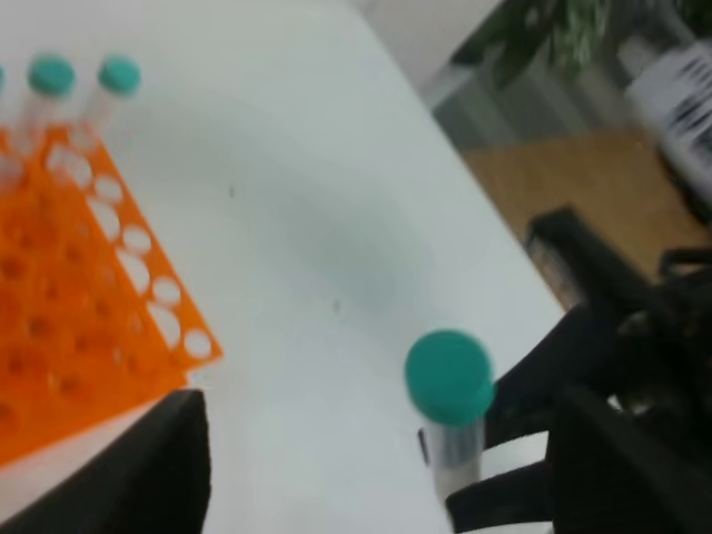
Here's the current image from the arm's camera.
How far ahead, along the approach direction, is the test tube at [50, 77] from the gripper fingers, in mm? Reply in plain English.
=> Along the tool axis, the test tube at [50, 77] sits beyond the tool tip by 229 mm.
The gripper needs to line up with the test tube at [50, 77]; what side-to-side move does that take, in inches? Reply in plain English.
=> The left/right displacement of the test tube at [50, 77] relative to the tool tip is 5.8 in to the left.
